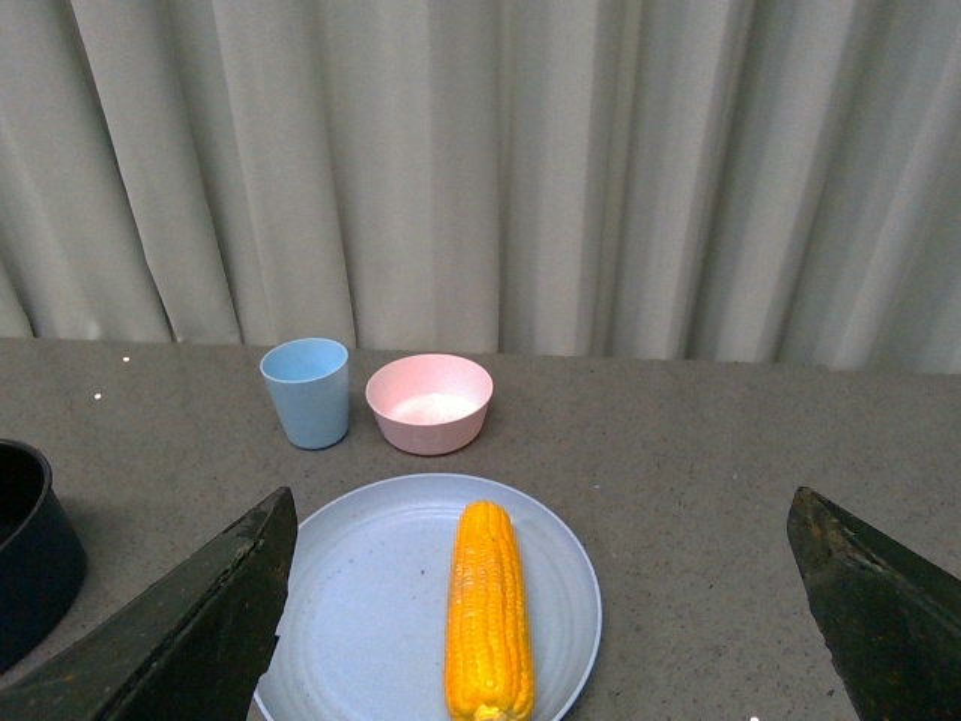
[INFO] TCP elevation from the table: 281 millimetres
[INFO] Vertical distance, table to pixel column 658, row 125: 252 millimetres
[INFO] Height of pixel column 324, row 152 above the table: 231 millimetres
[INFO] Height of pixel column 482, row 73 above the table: 301 millimetres
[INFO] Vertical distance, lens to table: 352 millimetres
